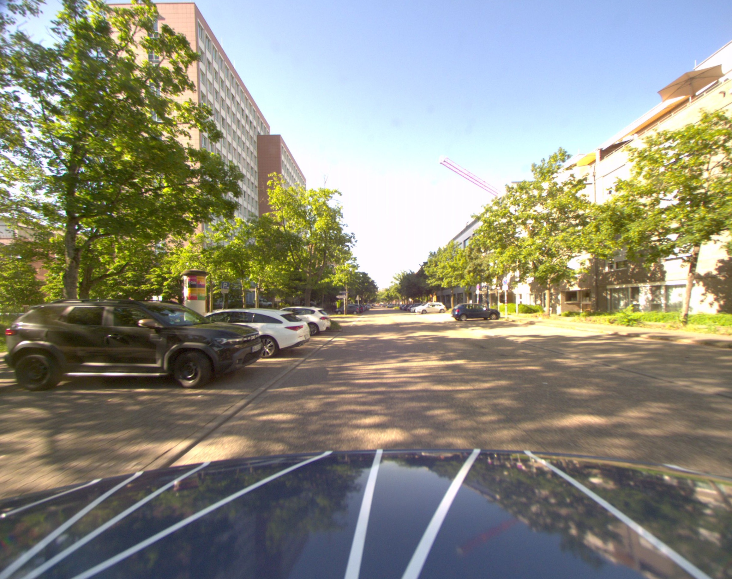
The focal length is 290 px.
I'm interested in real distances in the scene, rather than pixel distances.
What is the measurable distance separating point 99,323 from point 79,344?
1.56 feet

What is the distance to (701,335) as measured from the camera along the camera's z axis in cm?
986

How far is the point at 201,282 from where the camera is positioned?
21.0 meters

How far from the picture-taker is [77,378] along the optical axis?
5307 mm

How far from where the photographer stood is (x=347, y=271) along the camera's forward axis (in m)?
41.0

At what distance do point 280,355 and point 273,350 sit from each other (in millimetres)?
1385

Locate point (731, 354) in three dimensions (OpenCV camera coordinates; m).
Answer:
(10.04, 1.77, 7.25)

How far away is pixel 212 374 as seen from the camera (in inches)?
209

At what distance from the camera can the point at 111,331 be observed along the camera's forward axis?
568 centimetres

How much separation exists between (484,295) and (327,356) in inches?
1716

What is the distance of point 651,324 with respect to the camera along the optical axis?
553 inches

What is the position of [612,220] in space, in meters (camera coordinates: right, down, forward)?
(10.43, -2.89, 11.72)

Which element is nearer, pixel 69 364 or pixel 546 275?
pixel 69 364

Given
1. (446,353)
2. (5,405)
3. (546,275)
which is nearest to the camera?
(5,405)

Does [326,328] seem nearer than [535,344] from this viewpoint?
No

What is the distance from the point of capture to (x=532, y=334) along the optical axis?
13.2m

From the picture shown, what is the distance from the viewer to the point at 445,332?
15816 millimetres

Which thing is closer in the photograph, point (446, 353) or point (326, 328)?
point (446, 353)

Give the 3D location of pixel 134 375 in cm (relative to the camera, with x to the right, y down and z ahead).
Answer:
(-410, 154, 527)

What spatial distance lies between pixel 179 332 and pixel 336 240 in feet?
40.0

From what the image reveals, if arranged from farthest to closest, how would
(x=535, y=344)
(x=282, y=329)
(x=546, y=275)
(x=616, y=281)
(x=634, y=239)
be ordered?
1. (x=616, y=281)
2. (x=546, y=275)
3. (x=634, y=239)
4. (x=535, y=344)
5. (x=282, y=329)

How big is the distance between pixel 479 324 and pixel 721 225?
1186 centimetres

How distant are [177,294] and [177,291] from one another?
1.60 ft
